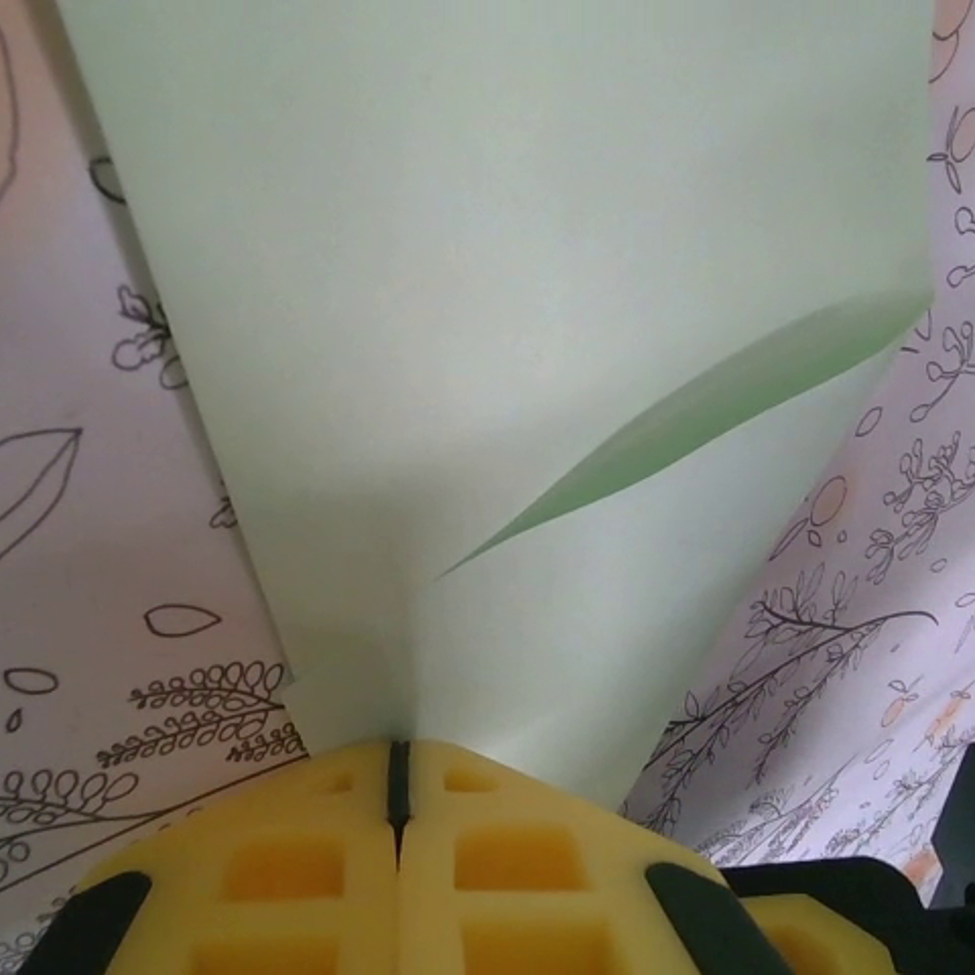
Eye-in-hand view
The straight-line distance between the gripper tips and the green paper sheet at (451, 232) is 0.062m.
